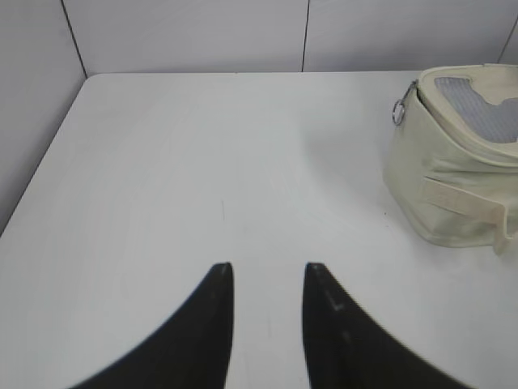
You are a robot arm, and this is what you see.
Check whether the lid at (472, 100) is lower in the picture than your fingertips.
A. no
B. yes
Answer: A
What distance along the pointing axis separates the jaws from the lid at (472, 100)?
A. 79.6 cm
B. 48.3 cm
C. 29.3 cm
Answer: C
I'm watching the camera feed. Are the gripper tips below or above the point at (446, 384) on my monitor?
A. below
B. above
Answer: B
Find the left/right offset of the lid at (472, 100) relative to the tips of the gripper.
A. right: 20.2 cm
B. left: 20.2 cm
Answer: A
